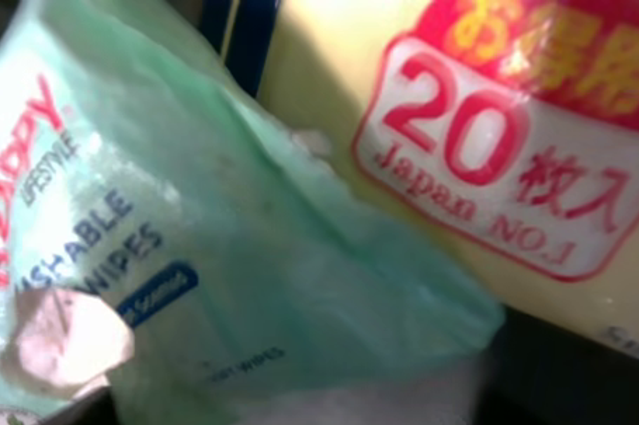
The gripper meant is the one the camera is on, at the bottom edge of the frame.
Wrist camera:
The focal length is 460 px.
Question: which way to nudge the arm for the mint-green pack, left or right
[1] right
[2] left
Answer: [2]

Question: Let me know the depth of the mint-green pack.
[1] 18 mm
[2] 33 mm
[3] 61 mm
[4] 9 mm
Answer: [3]

